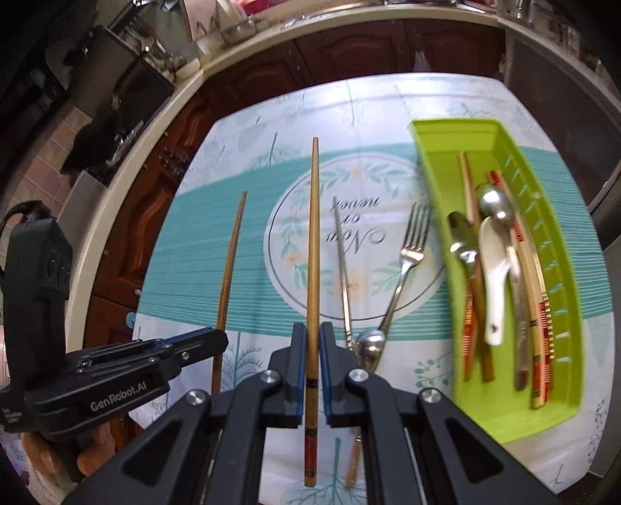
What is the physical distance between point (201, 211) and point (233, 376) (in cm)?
25.1

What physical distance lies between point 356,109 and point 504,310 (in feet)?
1.120

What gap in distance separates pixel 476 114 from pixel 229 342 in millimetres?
453

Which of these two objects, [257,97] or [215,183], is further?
[257,97]

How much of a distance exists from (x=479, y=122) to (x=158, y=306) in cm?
48.7

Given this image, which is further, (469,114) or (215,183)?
(215,183)

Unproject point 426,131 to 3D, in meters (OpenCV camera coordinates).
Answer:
(0.126, -0.149, 0.206)

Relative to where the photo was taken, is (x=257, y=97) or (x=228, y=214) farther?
(x=257, y=97)

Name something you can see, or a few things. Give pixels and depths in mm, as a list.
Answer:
- table (241, 128): 406 mm
- metal chopstick (344, 264): 221 mm
- white ladle spoon (494, 272): 155 mm
- green tray (438, 155): 225 mm
- fork (411, 241): 205 mm

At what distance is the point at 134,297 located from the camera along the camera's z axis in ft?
1.410

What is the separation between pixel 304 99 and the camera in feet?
1.230

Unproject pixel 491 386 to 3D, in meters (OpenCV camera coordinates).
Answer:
(0.145, 0.096, 0.132)

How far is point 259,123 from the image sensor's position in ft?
1.280

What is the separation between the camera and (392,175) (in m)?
0.240

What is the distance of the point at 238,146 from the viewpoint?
37.7 centimetres

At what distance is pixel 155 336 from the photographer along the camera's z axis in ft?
0.915

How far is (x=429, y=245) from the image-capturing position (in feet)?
0.652

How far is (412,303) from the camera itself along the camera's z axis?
18.6cm
